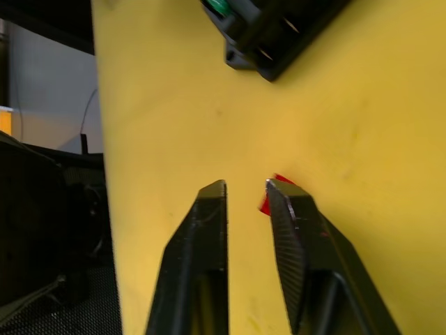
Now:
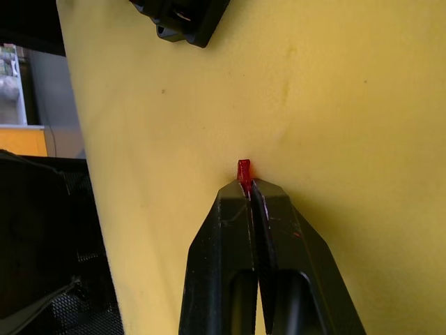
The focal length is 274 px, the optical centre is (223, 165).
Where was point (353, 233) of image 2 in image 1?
[405, 263]
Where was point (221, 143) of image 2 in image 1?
[278, 169]
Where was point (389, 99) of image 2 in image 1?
out of view
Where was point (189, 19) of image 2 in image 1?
[271, 58]
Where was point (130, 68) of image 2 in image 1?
[179, 82]
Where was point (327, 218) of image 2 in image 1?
[382, 247]
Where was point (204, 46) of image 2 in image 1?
[273, 82]
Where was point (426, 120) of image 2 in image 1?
out of view
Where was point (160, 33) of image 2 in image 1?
[228, 60]
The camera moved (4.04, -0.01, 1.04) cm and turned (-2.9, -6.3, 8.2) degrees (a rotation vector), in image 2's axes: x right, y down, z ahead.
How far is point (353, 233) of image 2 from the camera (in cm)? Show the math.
Match in image 1: (405, 263)
Lens distortion: small
Without the rotation = (405, 263) rotated by (2.9, 6.3, -8.2) degrees = (461, 225)
Disparity in x = 461 - 353 = 108 px
Pixels from centre = 461 - 223 = 238 px
Depth = (focal length * move right - pixels from centre * move ahead) / disparity = (274 * 4.04 - 238 * 1.04) / 108 = (1106.96 - 247.52) / 108 = 859.44 / 108 = 8.0 cm
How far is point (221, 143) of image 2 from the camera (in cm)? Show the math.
Match in image 1: (278, 169)
Lens distortion: small
Without the rotation = (278, 169) rotated by (2.9, 6.3, -8.2) degrees = (309, 145)
Disparity in x = 309 - 221 = 88 px
Pixels from centre = 309 - 223 = 86 px
Depth = (focal length * move right - pixels from centre * move ahead) / disparity = (274 * 4.04 - 86 * 1.04) / 88 = (1106.96 - 89.44) / 88 = 1017.52 / 88 = 11.6 cm
